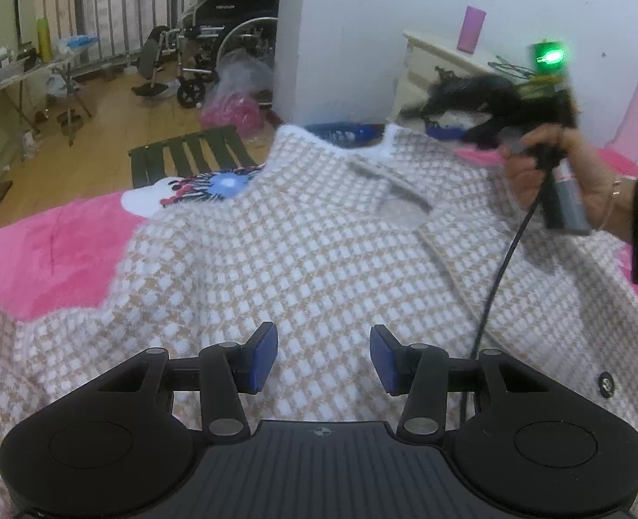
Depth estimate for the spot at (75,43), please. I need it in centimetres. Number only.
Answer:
99
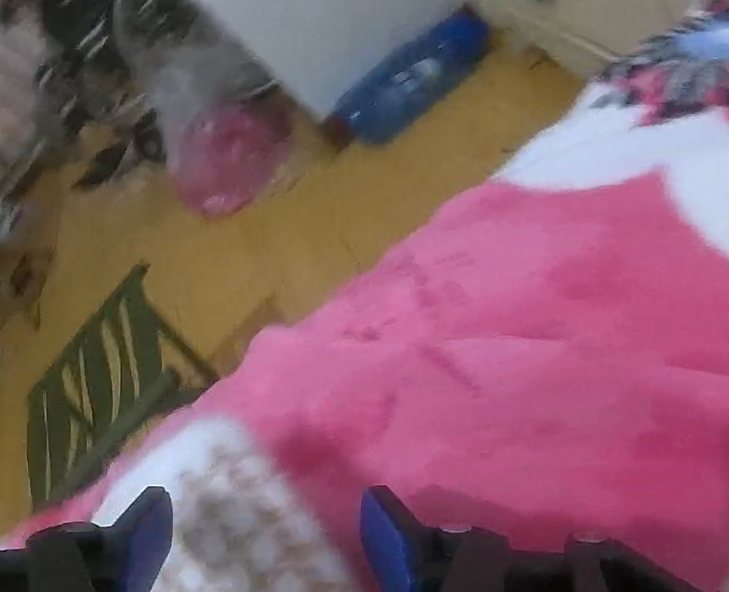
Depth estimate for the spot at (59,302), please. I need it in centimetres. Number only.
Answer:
161
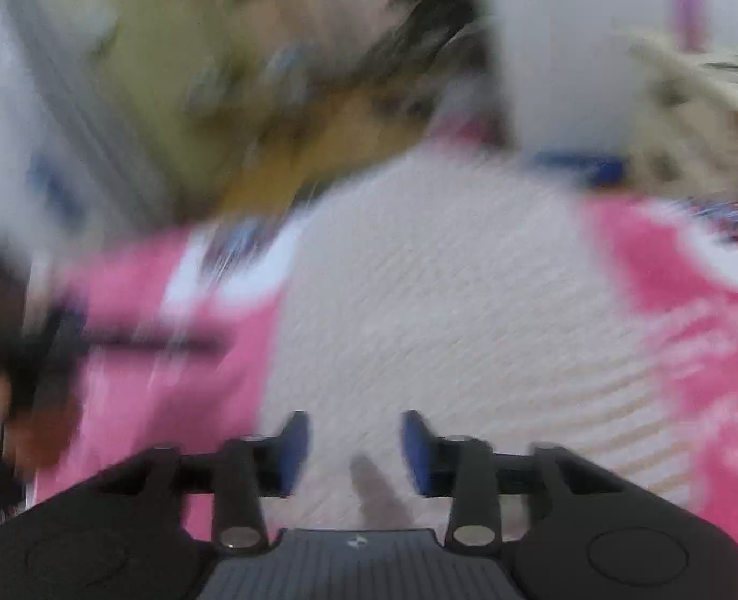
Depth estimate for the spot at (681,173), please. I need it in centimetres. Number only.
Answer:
59
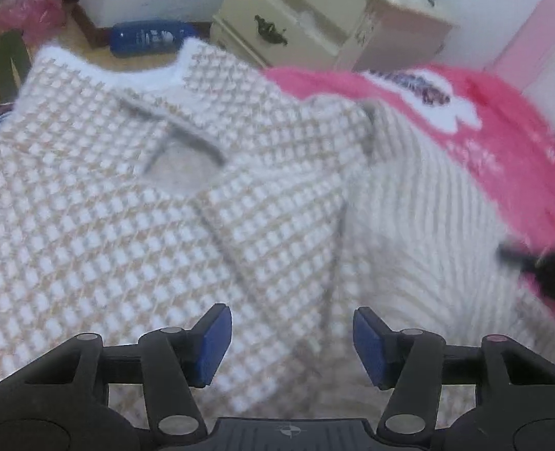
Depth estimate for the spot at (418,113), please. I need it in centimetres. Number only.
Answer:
46
